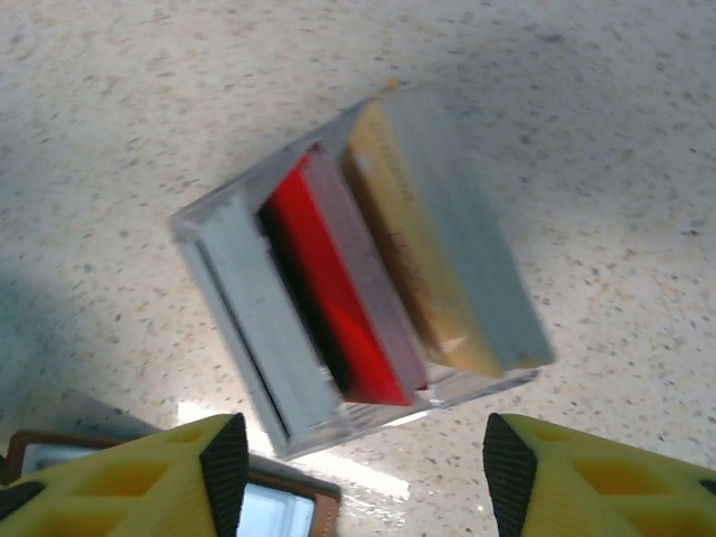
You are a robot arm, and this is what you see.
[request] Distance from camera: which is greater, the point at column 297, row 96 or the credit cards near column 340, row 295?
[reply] The point at column 297, row 96.
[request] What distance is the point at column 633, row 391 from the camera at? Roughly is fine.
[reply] 19 cm.
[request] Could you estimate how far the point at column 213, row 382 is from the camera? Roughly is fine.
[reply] 22 cm.
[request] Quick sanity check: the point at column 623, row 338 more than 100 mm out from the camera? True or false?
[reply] True.
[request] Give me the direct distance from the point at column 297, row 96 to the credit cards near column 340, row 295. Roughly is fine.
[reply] 11 cm.
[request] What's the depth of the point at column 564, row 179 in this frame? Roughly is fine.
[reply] 19 cm.
